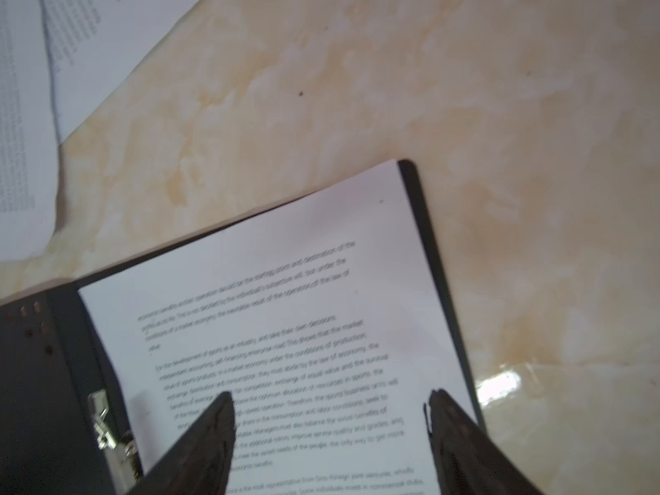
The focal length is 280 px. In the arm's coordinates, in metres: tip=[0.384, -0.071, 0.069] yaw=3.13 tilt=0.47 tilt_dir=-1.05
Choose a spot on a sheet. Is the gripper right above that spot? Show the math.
Sheet: at (279, 342)
Spot straight below the gripper: (354, 342)
Offset right in the picture ~ -0.042 m
Offset up in the picture ~ -0.003 m
Picture right, in the arm's axes = (cos(yaw), sin(yaw)) = (cos(3.13), sin(3.13)) = (-1.000, 0.012)
Picture up, in the arm's axes = (-sin(yaw), cos(yaw)) = (-0.012, -1.000)
Move = offset right * picture right + offset up * picture up = -0.042 * (-1.000, 0.012) + (-0.003) * (-0.012, -1.000) = (0.042, 0.002) m
Goal = tip + move = (0.384, -0.071) + (0.042, 0.002) = (0.426, -0.069) m
Length of the move = sqrt(0.042**2 + 0.002**2) = 0.042 m
Lined up (within 0.02 m)? 0.042 >= 0.02, so no
